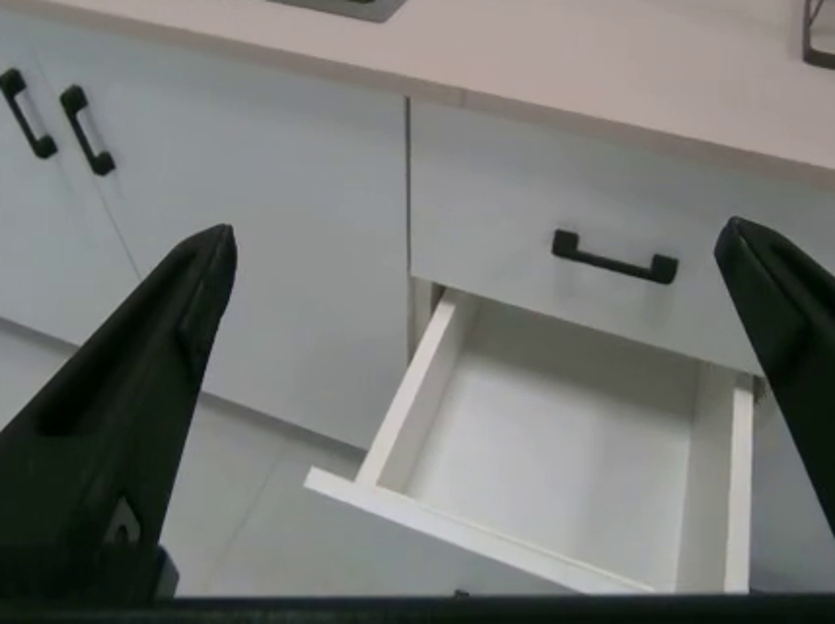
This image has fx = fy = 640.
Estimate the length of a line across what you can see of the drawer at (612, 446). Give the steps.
Actual size ~ 34.4 cm
Endpoints: (373, 440), (749, 450)
Size in pixels = sqrt((749 - 373)**2 + (450 - 440)**2) = 376 px
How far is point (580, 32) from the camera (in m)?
0.53
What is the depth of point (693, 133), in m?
0.43
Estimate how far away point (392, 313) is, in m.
0.70
